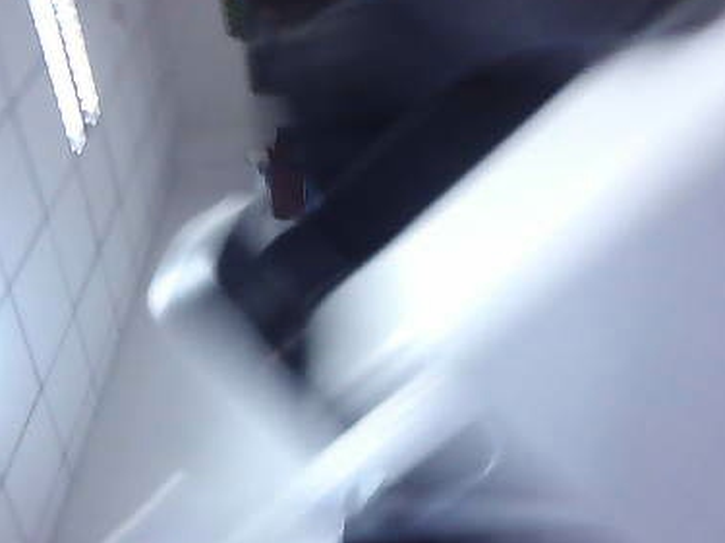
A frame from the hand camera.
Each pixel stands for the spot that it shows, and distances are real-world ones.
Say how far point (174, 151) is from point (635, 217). About 500cm
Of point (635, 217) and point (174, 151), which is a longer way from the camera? Point (174, 151)
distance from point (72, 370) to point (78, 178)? About 88cm
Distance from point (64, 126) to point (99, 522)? About 178cm
